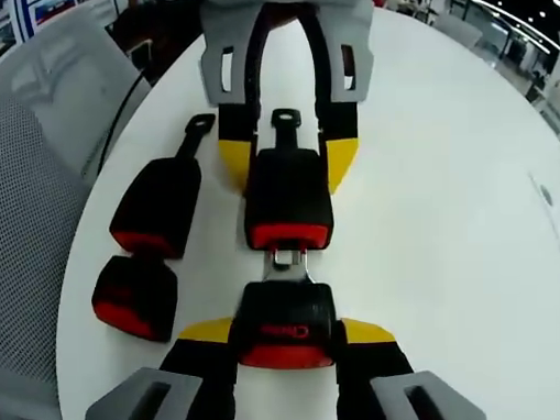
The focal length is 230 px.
**please estimate depth for the spot at [460, 285]
A rough figure will do. Reply in plain English.**
The camera is 144 mm from the spot at [460, 285].

**please estimate depth for the spot at [441, 100]
A rough figure will do. Reply in plain English.**
The camera is 300 mm from the spot at [441, 100].

**please estimate depth for the spot at [209, 288]
A rough figure will do. Reply in plain English.**
The camera is 144 mm from the spot at [209, 288].

